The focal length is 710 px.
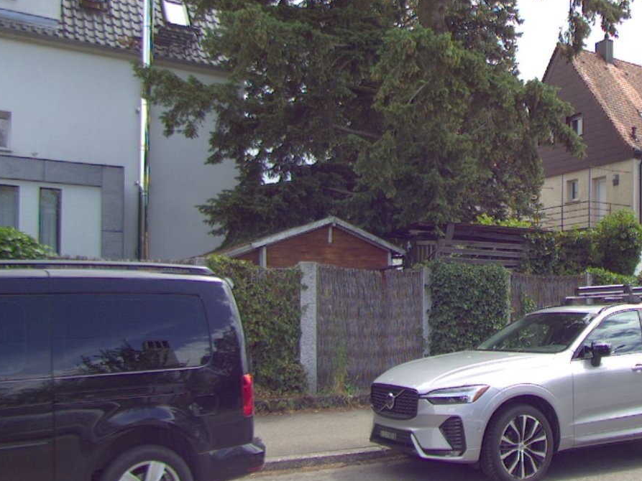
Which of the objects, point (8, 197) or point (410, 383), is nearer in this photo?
point (410, 383)

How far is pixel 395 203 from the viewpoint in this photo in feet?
47.0

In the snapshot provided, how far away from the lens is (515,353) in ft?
20.9

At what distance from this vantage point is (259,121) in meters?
14.3

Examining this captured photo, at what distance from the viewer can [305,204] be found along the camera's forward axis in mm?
14777

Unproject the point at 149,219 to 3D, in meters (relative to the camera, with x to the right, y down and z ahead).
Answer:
(-3.93, -0.45, 17.35)

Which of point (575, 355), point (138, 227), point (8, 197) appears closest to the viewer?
point (575, 355)

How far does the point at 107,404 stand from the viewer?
16.2ft

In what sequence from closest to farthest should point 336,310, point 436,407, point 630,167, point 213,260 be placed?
1. point 436,407
2. point 213,260
3. point 336,310
4. point 630,167

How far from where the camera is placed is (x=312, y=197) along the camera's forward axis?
56.1ft

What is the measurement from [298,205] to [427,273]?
6380mm

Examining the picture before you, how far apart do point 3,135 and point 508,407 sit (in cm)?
1397

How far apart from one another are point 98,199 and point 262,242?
4501mm

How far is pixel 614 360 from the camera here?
21.7 feet

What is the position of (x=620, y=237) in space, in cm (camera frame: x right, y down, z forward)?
(609, -8, 1376)

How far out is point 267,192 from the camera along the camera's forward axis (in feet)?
46.8

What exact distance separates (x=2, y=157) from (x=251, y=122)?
4736 mm

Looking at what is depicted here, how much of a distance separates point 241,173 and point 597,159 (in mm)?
15696

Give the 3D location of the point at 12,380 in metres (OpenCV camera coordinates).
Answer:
(-1.92, 0.86, 4.75)

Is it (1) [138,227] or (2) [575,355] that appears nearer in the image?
(2) [575,355]

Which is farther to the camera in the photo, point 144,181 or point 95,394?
point 144,181

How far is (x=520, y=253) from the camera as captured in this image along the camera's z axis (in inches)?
522

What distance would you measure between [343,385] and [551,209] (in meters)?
19.7
